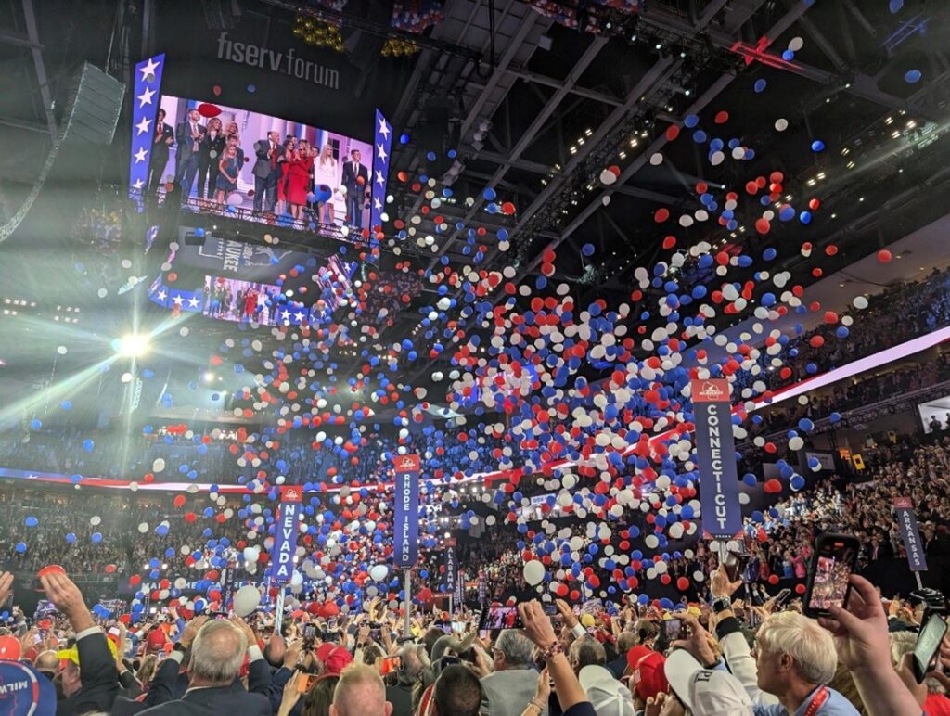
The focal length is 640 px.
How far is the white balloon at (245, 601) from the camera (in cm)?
389.8
